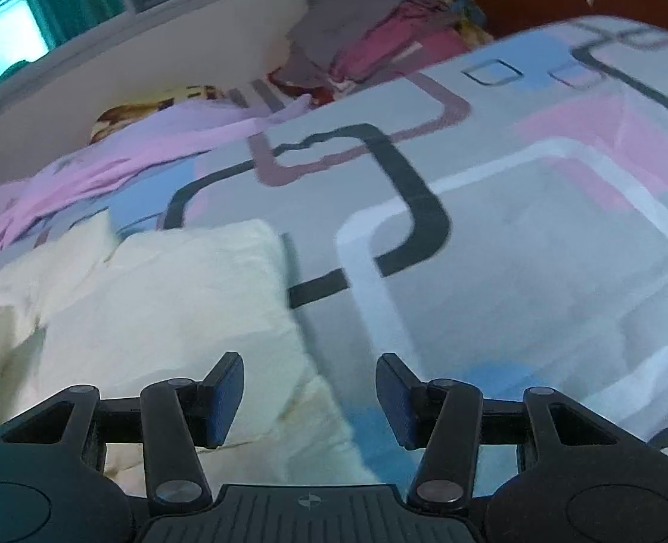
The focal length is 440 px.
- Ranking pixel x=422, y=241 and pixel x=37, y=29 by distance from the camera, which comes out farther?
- pixel x=37, y=29
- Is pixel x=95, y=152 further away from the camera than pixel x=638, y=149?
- yes
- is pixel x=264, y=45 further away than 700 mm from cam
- yes
